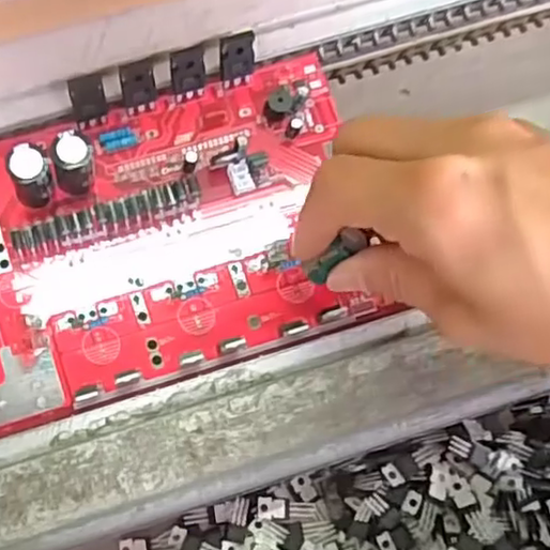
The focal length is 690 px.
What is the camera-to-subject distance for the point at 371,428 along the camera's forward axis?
0.293m

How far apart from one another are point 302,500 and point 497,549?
8.6cm

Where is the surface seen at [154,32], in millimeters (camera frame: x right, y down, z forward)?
(-57, -111, 320)

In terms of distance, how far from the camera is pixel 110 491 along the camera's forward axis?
0.865 feet

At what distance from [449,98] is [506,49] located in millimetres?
45

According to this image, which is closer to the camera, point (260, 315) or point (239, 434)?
point (239, 434)

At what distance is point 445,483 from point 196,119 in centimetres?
20.5

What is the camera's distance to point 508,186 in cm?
21.4

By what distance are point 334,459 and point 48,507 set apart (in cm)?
11.8

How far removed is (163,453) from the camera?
0.893 feet

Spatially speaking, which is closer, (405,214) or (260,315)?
(405,214)

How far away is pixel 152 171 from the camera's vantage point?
316 millimetres

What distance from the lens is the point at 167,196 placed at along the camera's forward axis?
300 millimetres

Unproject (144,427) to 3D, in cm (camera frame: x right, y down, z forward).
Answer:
(-5.4, 6.3, 27.4)

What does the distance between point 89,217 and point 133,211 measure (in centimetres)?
1.9

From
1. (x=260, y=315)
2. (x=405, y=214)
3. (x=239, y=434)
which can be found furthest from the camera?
(x=260, y=315)

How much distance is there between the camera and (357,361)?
301 millimetres

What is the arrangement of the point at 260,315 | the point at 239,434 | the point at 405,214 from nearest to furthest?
the point at 405,214
the point at 239,434
the point at 260,315

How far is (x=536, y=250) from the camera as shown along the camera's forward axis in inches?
8.26

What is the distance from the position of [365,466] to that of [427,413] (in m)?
0.047

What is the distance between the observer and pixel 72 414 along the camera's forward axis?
0.917 ft

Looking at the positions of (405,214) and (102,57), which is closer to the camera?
(405,214)

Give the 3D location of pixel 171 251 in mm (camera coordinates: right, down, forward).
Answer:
(-48, -10, 308)
